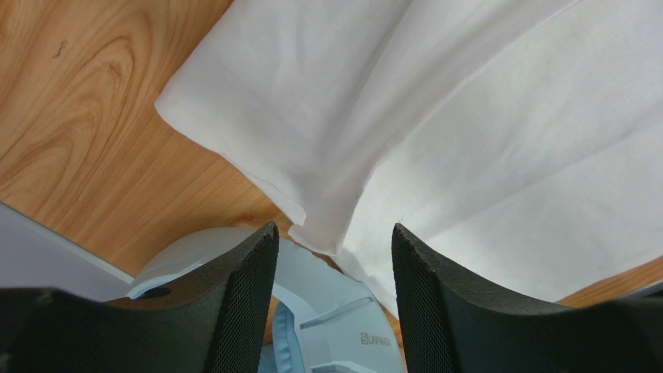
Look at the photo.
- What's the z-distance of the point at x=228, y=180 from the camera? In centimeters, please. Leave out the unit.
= 21.6
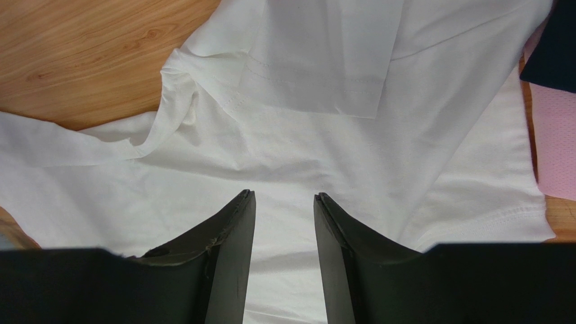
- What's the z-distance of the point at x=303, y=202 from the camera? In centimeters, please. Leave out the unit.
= 24.4
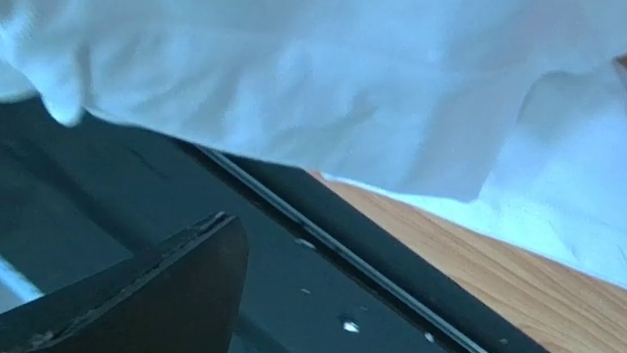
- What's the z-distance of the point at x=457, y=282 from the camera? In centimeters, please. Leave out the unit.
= 31.2
